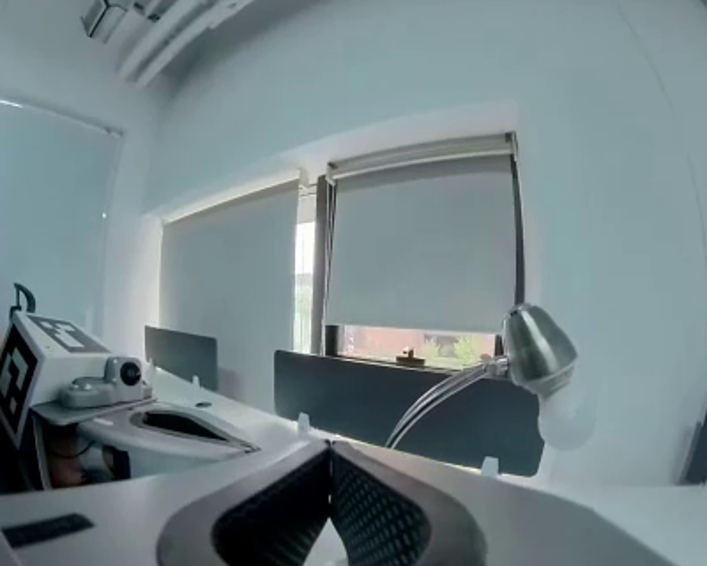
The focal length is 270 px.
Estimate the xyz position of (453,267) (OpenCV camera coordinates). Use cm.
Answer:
(34.7, -5.6, 90.8)

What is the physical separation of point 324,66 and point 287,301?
103.8 centimetres

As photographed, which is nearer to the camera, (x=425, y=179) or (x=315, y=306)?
(x=425, y=179)

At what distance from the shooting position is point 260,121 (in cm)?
111.7

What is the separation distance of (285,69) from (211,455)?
151.5cm

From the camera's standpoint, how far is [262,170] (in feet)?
3.80

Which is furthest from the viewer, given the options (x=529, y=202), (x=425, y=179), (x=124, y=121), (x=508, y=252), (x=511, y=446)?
(x=124, y=121)

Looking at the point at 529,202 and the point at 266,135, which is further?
the point at 266,135

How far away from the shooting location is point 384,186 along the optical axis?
1.04 m

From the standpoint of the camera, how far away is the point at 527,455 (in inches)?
19.33

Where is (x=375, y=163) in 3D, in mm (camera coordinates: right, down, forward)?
(91, -479, 1042)

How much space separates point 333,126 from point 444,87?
1.336 ft

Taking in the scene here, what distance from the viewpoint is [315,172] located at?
47.50 inches

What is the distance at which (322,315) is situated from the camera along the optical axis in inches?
44.37

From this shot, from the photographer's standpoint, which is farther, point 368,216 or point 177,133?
point 177,133

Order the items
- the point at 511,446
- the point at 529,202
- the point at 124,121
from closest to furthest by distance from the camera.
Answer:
1. the point at 511,446
2. the point at 529,202
3. the point at 124,121

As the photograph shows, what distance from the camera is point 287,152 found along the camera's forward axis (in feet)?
3.38

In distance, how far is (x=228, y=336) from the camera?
1287 millimetres

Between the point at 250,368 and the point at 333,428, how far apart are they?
0.64 m

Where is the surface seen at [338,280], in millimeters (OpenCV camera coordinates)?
(-61, -12, 1090)

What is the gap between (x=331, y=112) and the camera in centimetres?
94.5

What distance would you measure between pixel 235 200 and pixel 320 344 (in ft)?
2.95

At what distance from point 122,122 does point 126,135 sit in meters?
0.10
